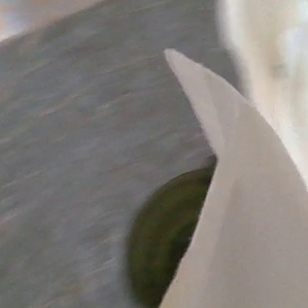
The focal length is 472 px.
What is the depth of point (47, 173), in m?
0.46
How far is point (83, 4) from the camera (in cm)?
54.0
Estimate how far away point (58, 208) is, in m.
0.43
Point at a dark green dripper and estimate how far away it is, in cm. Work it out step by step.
Pixel: (160, 241)
Opposite edges: (130, 293), (191, 171)
Size in the image = sqrt((191 - 130)^2 + (293 - 171)^2) = 136 px
Physical size ≈ 8.6 cm
Distance = focal length * physical size / size in the image = 472 * 8.6 / 136 = 29.8 cm
